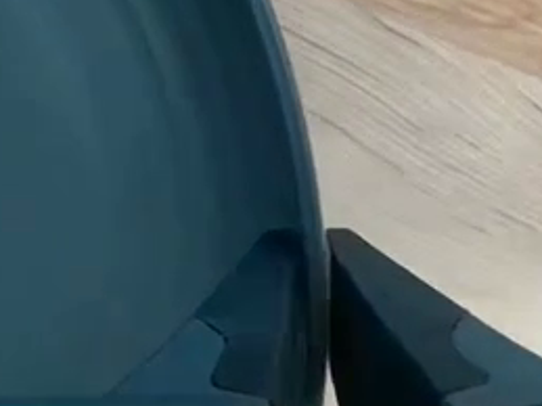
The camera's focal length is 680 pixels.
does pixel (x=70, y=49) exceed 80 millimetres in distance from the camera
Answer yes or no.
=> Yes
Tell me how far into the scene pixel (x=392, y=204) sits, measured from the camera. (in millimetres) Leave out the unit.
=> 129
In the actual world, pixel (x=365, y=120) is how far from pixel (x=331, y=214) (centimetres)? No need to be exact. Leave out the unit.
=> 2
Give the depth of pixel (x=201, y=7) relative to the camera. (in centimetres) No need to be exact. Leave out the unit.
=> 11
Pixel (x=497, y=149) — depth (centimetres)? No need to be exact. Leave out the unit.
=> 12
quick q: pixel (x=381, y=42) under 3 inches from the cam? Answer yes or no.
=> No
